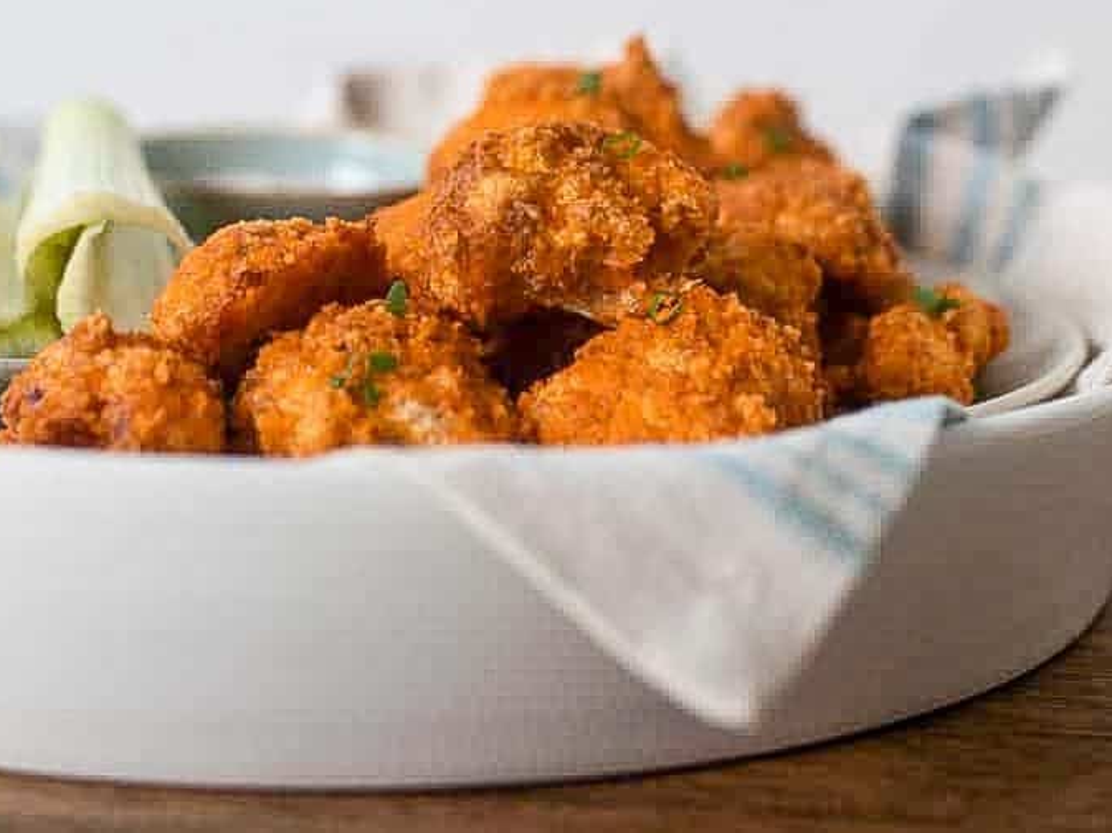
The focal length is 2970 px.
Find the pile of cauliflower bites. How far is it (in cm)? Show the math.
Location: (534, 299)
Edges: (17, 377), (998, 309)
Apparent size = √((998 − 17)² + (377 − 309)²) = 983 px
True size ≈ 15.7 cm
Depth = focal length × true size ÷ apparent size = 2970 × 15.7 ÷ 983 = 47.4 cm
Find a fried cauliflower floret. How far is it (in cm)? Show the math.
Location: (549, 222)
Edges: (382, 250), (714, 199)
Apparent size = √((714 − 382)² + (250 − 199)²) = 336 px
True size ≈ 5.4 cm
Depth = focal length × true size ÷ apparent size = 2970 × 5.4 ÷ 336 = 47.7 cm
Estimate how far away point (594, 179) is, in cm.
47.9
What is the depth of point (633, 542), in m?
0.40
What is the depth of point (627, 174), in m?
0.48
